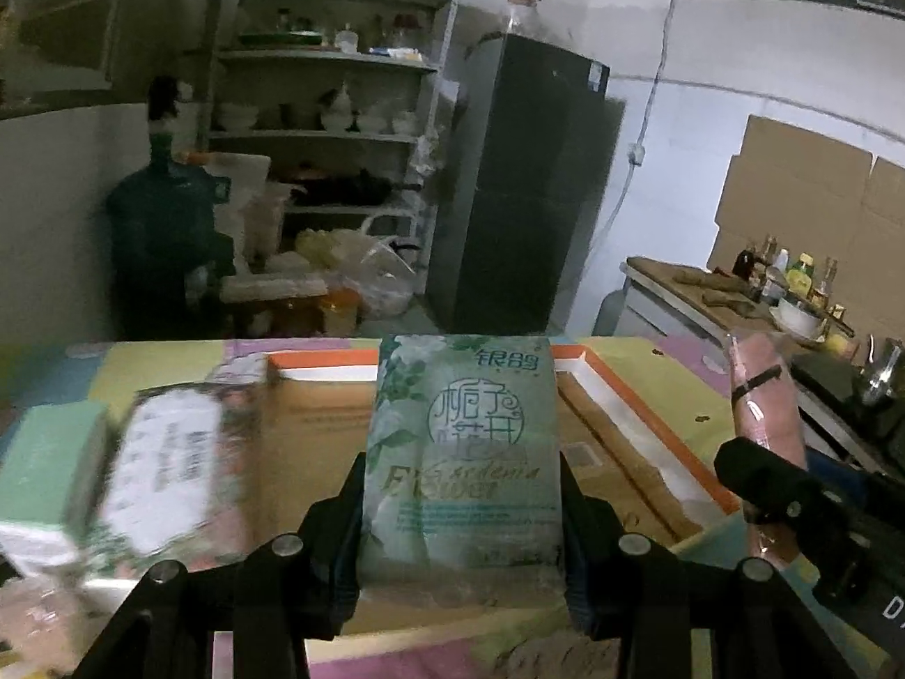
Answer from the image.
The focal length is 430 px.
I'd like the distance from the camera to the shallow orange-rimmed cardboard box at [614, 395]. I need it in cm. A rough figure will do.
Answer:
38 cm.
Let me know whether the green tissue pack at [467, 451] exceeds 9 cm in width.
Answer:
Nope.
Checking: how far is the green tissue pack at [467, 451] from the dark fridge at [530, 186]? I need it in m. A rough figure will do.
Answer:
1.96 m.
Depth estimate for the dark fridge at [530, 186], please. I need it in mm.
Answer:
1866 mm.
